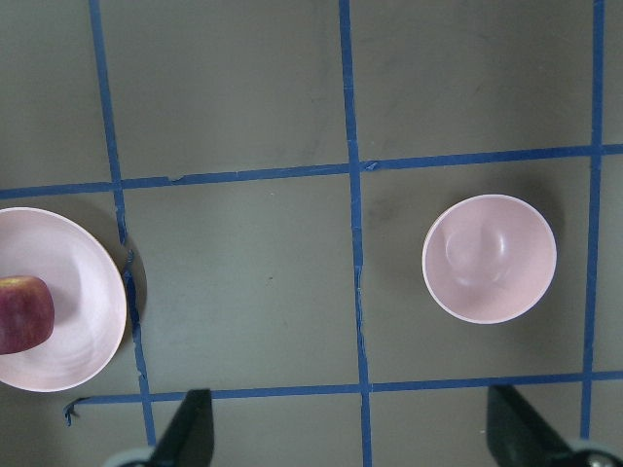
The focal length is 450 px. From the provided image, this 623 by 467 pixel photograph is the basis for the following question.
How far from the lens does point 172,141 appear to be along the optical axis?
446mm

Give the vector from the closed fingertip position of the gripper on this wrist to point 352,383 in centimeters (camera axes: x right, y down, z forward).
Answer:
(3.1, 10.2, 32.4)

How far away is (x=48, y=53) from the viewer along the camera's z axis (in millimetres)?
437

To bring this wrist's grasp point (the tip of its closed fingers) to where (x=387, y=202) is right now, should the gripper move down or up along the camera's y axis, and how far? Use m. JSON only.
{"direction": "up", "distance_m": 0.090}

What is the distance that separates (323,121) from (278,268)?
0.154 meters

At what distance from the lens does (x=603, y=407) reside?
0.478 m

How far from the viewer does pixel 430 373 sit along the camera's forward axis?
1.572 feet

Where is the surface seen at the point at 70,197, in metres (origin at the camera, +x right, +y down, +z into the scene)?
(-0.246, -0.038, 0.459)

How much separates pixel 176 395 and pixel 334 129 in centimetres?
33.0

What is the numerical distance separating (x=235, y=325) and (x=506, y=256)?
28.4 cm

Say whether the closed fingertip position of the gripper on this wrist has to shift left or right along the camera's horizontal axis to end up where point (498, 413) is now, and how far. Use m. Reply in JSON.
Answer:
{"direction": "right", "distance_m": 0.044}

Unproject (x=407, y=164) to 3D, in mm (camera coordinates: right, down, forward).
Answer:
(93, -69, 443)

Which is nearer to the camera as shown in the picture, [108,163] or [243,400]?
[108,163]

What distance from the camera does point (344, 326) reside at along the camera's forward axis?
47.3 cm

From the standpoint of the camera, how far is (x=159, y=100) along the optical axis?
44.0 centimetres

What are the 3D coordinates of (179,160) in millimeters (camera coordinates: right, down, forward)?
(-132, -75, 449)

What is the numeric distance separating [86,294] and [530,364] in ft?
1.541

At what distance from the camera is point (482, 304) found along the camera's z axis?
0.433 m

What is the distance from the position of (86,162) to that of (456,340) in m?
0.419

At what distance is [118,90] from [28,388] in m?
0.322

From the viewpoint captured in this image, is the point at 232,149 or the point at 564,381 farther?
the point at 564,381

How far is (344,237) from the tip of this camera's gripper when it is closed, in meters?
0.303

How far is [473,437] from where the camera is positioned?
49.0 cm

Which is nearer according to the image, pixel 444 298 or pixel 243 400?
pixel 444 298

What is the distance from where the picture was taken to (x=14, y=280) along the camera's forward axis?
431 mm
